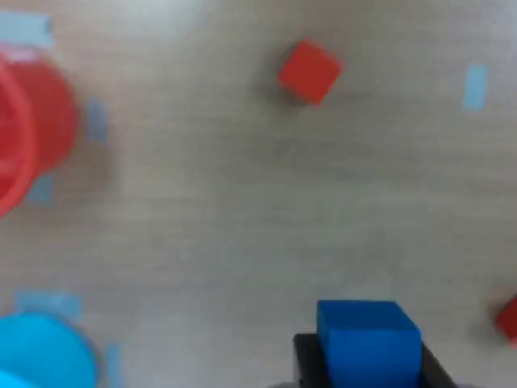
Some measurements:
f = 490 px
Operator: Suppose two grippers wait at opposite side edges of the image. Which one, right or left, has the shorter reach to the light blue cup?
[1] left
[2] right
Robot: 1
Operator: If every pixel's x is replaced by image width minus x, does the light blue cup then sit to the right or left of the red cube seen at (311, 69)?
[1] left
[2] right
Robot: 2
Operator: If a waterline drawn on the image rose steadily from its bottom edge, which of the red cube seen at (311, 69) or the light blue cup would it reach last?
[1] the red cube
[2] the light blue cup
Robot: 1
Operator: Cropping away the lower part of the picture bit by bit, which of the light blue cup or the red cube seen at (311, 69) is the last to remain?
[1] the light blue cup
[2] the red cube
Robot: 2
